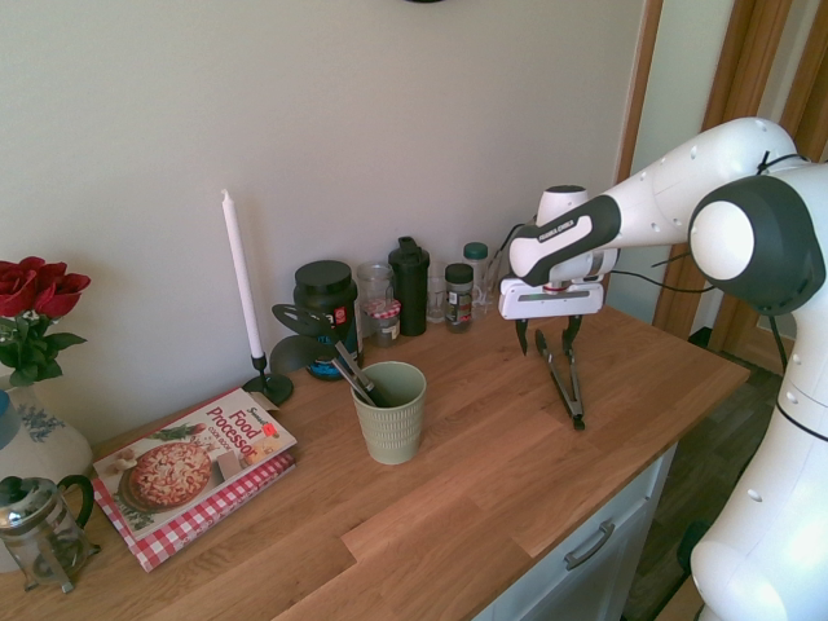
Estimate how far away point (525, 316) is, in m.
0.99
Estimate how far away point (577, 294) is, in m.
0.98
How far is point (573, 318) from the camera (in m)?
1.01
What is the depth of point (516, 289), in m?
0.96
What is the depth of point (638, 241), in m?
0.63
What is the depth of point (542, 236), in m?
0.75
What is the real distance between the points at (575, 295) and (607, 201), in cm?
36.3
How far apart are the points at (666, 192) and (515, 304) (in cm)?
43.8
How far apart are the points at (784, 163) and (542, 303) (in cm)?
52.8
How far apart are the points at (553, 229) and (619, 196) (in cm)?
11.3
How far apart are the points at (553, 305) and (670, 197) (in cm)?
44.0
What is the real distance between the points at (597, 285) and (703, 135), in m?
0.45
